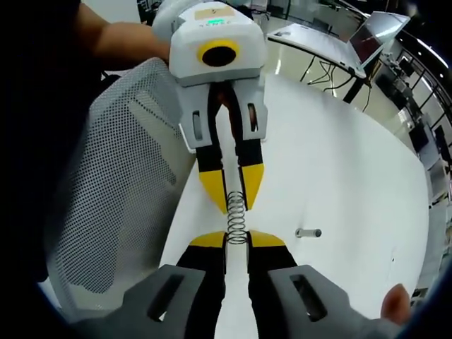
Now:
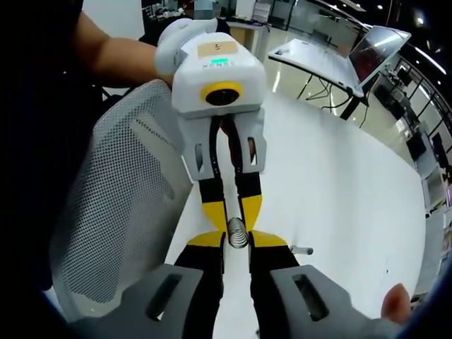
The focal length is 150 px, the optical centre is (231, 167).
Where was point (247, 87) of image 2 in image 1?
[245, 47]
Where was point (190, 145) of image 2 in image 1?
[187, 113]
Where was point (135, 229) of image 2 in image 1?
[133, 214]
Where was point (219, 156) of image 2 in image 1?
[220, 137]
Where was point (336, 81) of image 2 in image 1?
[337, 61]
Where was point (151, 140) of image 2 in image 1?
[148, 120]
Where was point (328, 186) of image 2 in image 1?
[333, 168]
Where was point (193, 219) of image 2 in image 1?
[193, 203]
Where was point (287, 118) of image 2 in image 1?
[289, 99]
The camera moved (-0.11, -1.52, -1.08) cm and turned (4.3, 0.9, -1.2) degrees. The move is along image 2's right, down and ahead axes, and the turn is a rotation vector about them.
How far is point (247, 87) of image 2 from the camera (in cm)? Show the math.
In image 1: (245, 47)
Lens distortion: too large to triangulate
Depth ≈ 8.6 cm
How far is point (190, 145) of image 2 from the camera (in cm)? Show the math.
In image 1: (187, 113)
Lens distortion: small
Corrected for the turn = (187, 113) rotated by (-4.3, -0.9, 1.2) degrees = (187, 124)
Shift in y = 124 − 145 = -21 px
Pixels from centre = 124 − 167 = -43 px
Depth = (focal length × move down − pixels from centre × move ahead) ÷ shift = (150 × (-1.52) − (-43) × (-1.08)) ÷ (-21) = (-228 − 46.44) ÷ (-21) = -274.44 ÷ (-21) = 13.1 cm
